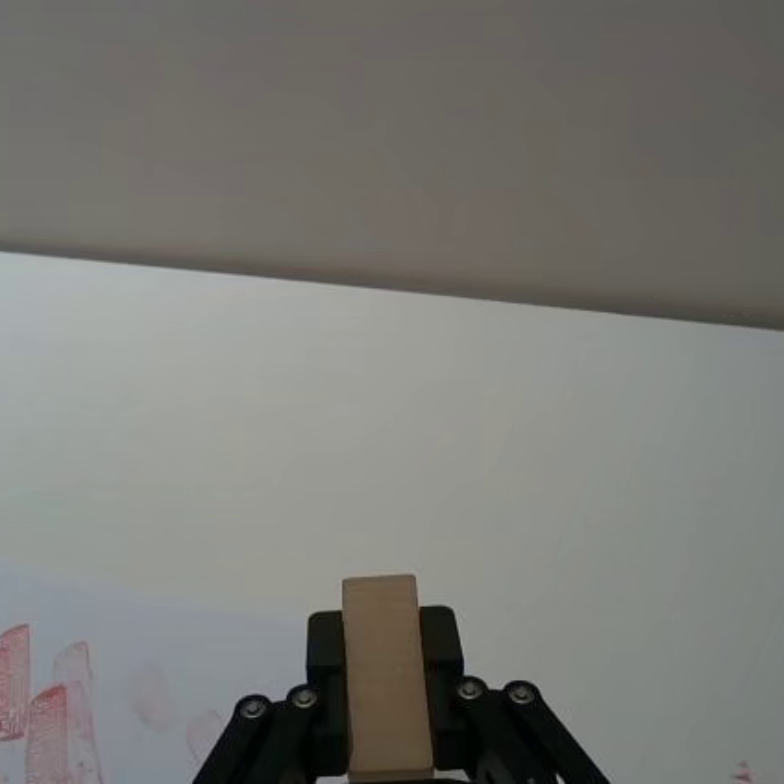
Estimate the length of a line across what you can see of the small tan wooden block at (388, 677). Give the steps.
True size ≈ 1.6 cm
Opposite edges: (347, 680), (423, 676)
Size in pixels = √((423 - 347)² + (680 - 676)²) = 76 px
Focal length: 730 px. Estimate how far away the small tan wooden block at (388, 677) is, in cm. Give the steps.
Depth = focal length × true size / size in pixels = 730 × 1.6 / 76 = 15.4 cm
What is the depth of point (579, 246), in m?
0.34
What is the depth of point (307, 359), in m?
0.34
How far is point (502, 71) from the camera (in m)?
0.29
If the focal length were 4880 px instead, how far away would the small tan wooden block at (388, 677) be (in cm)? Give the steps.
Depth = focal length × true size / size in pixels = 4880 × 1.6 / 76 = 102.7 cm
